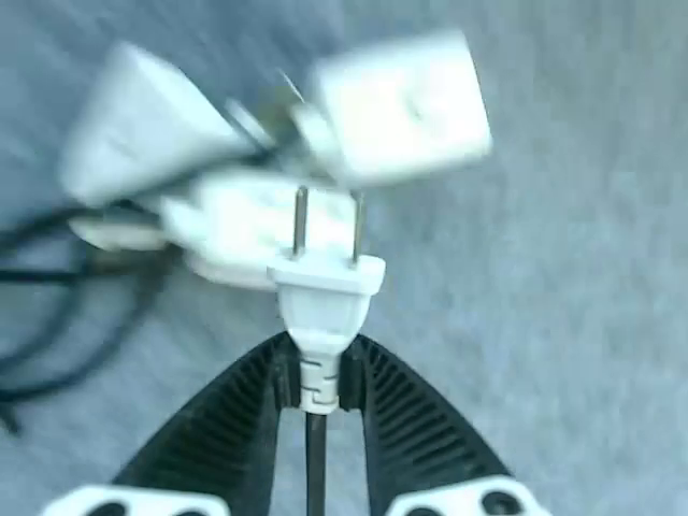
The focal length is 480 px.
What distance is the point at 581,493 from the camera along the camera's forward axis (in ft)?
0.666

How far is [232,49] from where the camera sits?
16.0cm

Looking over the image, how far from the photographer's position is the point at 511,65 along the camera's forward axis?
0.171 m

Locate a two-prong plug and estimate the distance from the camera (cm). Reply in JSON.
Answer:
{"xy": [324, 291], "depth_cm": 12.1}

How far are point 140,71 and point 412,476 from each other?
0.410 feet

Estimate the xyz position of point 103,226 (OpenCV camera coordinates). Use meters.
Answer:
(-0.077, -0.010, 0.148)

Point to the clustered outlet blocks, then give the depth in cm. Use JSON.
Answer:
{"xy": [398, 102], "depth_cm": 13.9}

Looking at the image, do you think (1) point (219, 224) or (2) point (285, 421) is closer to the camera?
(1) point (219, 224)

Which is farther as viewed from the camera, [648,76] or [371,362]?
[648,76]

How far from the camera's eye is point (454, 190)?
0.580 feet

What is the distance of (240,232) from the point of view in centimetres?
13.7

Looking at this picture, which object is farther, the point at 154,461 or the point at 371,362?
the point at 371,362

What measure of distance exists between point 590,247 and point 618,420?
0.244ft

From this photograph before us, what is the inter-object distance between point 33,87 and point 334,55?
9.8 cm

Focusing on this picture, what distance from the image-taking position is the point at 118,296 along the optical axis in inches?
6.68

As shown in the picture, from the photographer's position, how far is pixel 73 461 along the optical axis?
0.580 feet

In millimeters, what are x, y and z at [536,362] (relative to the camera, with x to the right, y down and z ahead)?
(71, 41, 191)

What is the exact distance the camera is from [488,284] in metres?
0.184
